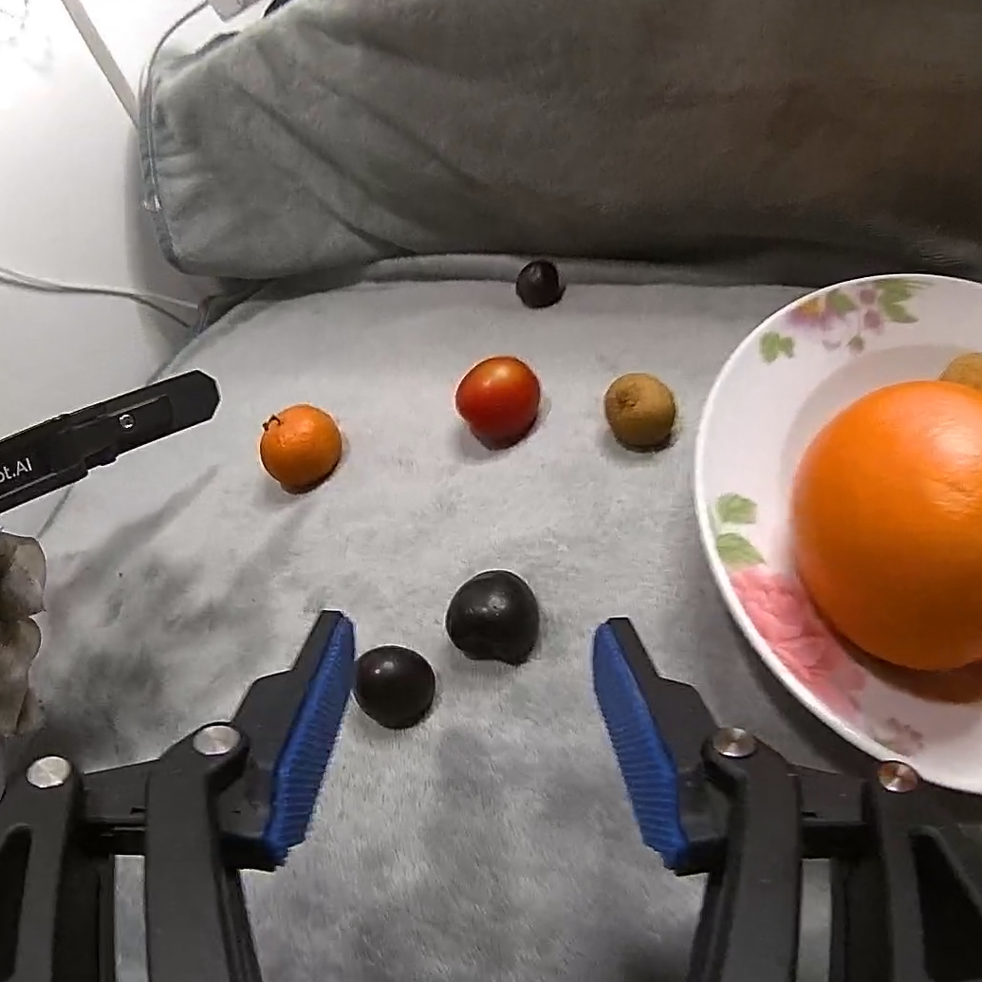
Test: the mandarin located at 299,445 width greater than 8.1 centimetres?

nope

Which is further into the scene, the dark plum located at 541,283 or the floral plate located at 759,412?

The dark plum is farther.

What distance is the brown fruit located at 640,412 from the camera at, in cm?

The brown fruit located at 640,412 sits about 19.1 centimetres away.

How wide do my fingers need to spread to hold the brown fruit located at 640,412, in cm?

That'd be about 2.6 centimetres.

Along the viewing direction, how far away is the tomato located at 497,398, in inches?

Approximately 8.6 inches.

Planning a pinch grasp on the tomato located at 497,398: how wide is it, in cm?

3.3 centimetres or so.

